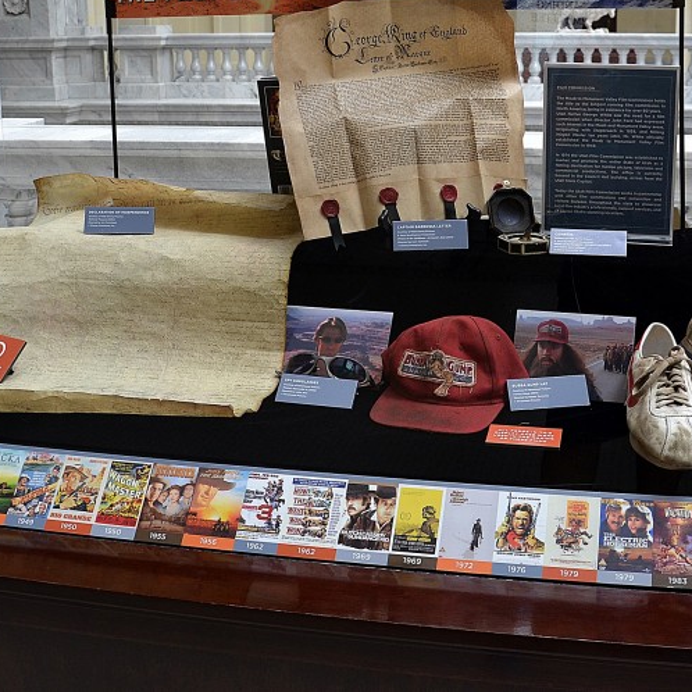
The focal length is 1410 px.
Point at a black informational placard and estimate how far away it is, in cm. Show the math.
Location: (610, 149)
Edge pixels: (605, 66), (616, 229)
Apparent size = √((616 − 605)² + (229 − 66)²) = 163 px
True size ≈ 22.8 cm
Depth = focal length × true size / apparent size = 1410 × 22.8 / 163 = 197.2 cm
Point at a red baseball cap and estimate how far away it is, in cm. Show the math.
Location: (446, 377)
Edge pixels: (371, 407), (517, 349)
Apparent size = √((517 − 371)² + (407 − 349)²) = 157 px
True size ≈ 21.3 cm
Depth = focal length × true size / apparent size = 1410 × 21.3 / 157 = 191.3 cm
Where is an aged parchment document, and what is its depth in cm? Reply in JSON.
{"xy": [122, 309], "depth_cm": 202.7}
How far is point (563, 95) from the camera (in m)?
1.957
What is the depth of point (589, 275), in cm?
194.9
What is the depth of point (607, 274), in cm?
195.3
